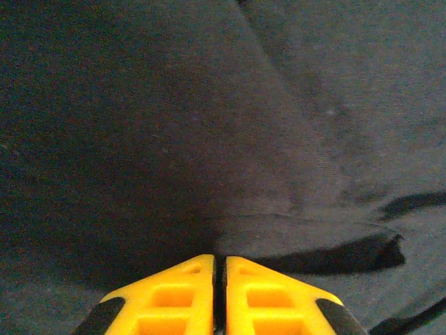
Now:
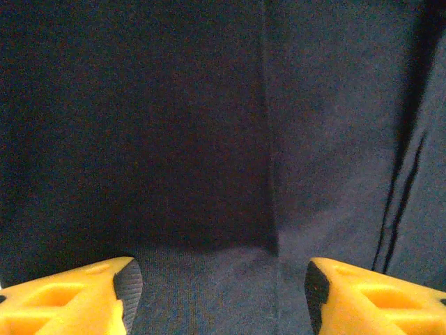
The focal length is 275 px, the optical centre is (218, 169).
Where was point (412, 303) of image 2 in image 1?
on the gripper
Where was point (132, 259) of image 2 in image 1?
on the gripper
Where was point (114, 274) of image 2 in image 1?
on the gripper
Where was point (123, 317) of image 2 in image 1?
on the gripper
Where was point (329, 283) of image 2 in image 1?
on the gripper
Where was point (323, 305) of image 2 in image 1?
on the gripper
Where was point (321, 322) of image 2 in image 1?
on the gripper
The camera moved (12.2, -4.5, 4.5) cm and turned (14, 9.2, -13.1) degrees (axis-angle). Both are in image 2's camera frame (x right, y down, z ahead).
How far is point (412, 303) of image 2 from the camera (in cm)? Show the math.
Same point in image 1: it moves with the camera, so can't triangulate
Estimated depth ≈ 6.4 cm
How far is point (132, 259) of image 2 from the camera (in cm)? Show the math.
Same point in image 1: it moves with the camera, so can't triangulate
Estimated depth ≈ 9.0 cm
